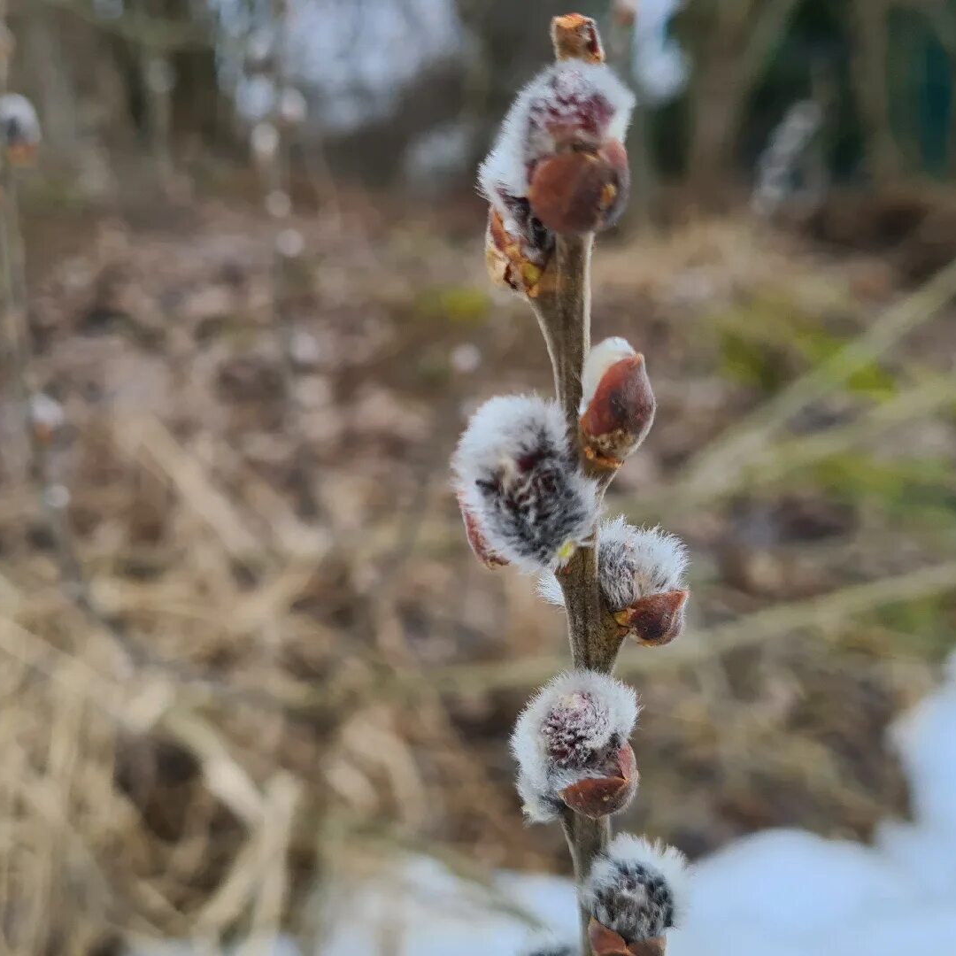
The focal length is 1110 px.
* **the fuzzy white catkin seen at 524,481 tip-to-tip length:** 0.6 in
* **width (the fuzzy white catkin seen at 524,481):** 0.4 in
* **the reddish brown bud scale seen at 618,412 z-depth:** 3.6 in
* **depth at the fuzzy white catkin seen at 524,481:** 3.8 in
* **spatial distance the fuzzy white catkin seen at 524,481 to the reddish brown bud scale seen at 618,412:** 0.4 in
